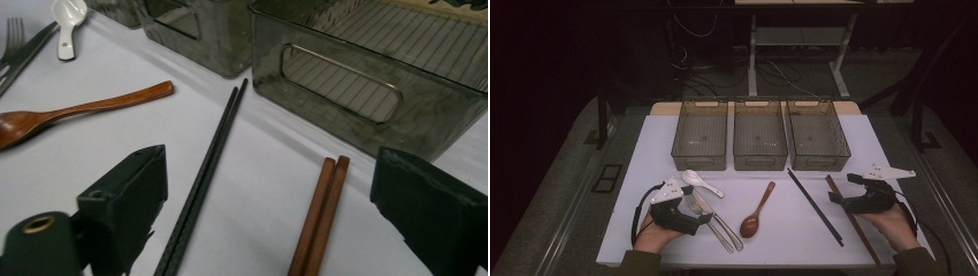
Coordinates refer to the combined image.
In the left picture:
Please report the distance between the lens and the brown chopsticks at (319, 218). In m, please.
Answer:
About 0.154 m.
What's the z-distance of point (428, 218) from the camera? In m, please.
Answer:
Point (428, 218) sits about 0.069 m away.
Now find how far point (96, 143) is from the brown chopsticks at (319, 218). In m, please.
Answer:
About 0.184 m apart.
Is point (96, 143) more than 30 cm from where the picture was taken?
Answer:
no
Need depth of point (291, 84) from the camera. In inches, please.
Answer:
It's 7.5 in away.
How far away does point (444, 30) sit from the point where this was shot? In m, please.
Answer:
Roughly 0.279 m from the viewpoint.
